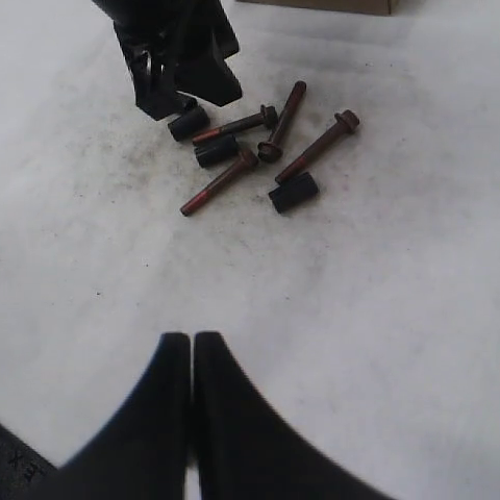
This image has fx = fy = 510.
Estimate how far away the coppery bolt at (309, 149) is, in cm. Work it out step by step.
Actual size ≈ 6.8 cm
Opposite edges: (280, 173), (354, 115)
Size in the image = √((354 - 280)² + (173 - 115)²) = 94 px
Depth = focal length × actual size / size in the image = 510 × 6.8 / 94 = 36.9 cm
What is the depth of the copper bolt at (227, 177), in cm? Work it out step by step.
Actual size ≈ 7.2 cm
Opposite edges: (189, 216), (253, 153)
Size in the image = √((253 - 189)² + (216 - 153)²) = 90 px
Depth = focal length × actual size / size in the image = 510 × 7.2 / 90 = 40.8 cm
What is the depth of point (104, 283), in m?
0.427
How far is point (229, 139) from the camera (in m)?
0.415
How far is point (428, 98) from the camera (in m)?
0.379
